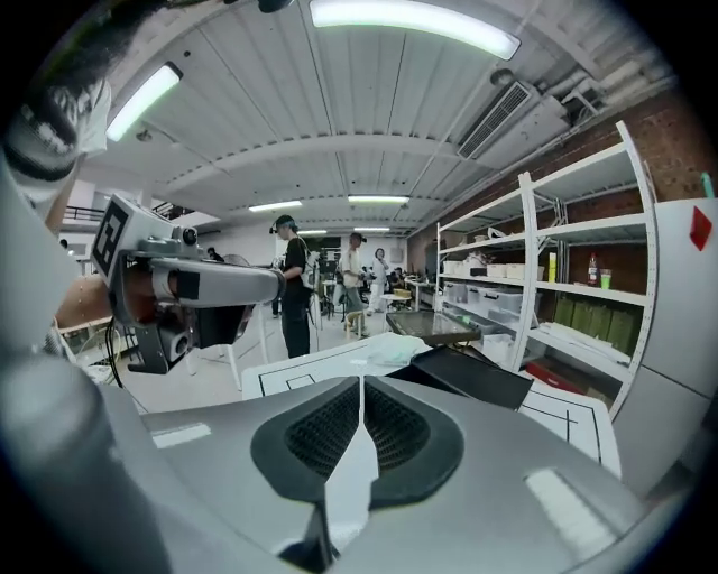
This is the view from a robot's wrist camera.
1. If I'm looking through this camera, how far away is the box seen at [472, 378] in cm? Roughly is fine. Spell it out.
Twenty-nine centimetres
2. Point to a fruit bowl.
Fruit bowl not found
